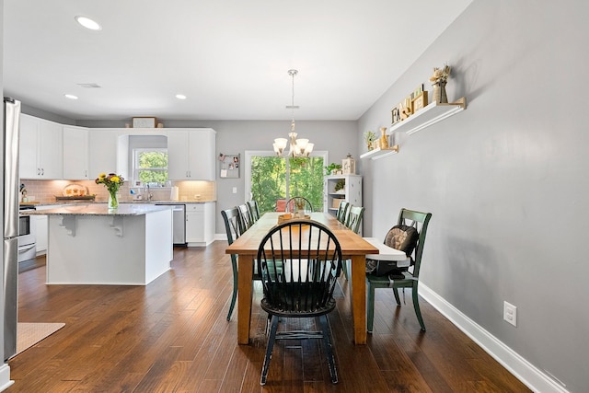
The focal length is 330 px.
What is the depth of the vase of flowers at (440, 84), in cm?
270.9
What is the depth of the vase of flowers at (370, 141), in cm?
530.5
